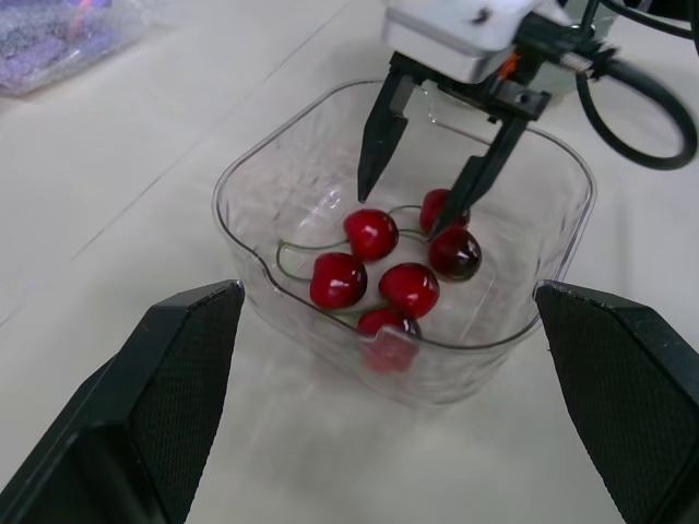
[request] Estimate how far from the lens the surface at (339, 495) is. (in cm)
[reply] 17.8 cm
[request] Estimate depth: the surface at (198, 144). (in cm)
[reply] 32.6 cm
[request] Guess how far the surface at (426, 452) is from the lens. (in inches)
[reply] 7.5 in
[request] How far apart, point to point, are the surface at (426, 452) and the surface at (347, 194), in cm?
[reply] 16.9 cm
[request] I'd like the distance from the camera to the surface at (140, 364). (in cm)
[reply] 6.2 cm
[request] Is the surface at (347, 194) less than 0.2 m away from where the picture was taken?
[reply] No
